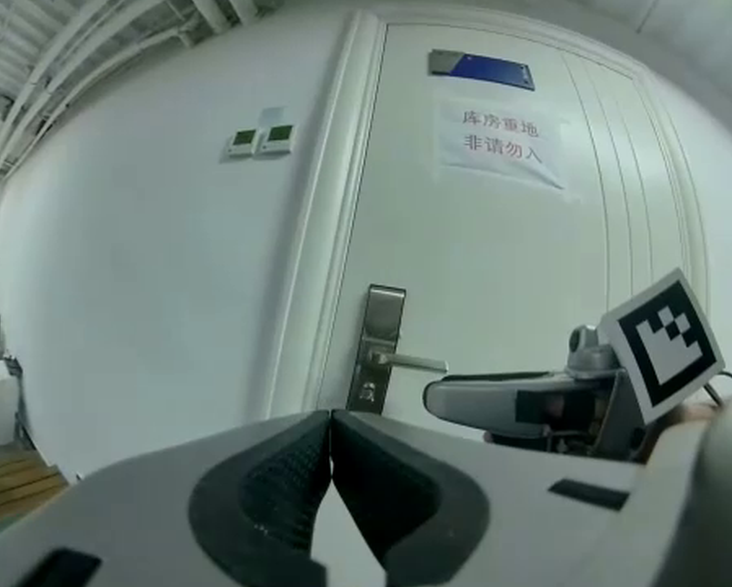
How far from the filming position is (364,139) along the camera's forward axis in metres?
0.520

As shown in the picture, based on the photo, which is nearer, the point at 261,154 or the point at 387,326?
the point at 387,326

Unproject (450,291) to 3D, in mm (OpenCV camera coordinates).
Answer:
(162, -5, 467)

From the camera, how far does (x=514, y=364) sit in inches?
17.27

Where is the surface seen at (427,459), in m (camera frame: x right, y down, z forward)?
(0.019, 0.046, 0.062)

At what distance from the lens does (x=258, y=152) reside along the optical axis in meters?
0.543

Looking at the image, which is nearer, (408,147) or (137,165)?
(408,147)

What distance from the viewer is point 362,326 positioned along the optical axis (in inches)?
18.50

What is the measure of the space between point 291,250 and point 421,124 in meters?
0.420

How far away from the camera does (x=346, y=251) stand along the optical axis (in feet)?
1.634

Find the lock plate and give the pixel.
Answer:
(377, 349)

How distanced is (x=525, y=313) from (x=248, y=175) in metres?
0.700

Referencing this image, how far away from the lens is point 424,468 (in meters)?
0.058

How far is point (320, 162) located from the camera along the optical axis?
499 mm

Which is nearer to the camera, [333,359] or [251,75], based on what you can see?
[333,359]

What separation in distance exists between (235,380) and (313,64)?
0.910m

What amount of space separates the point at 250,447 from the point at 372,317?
407mm

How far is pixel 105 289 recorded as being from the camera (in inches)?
22.42
